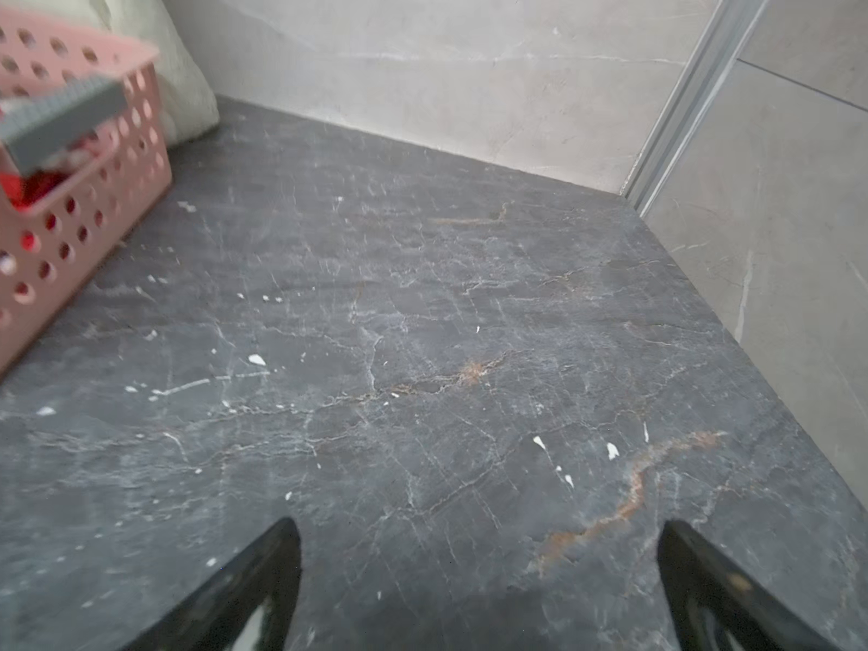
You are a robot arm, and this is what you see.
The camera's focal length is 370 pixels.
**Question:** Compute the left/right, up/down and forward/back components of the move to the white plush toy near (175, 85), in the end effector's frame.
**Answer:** left by 9.1 inches, up by 4.6 inches, forward by 9.9 inches

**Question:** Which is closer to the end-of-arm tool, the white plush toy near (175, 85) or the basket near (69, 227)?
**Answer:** basket

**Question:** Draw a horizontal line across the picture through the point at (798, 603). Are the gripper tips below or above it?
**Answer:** above

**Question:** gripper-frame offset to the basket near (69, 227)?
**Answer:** left by 8.1 inches, up by 1.9 inches, forward by 4.5 inches

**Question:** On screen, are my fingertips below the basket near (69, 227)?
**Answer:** yes

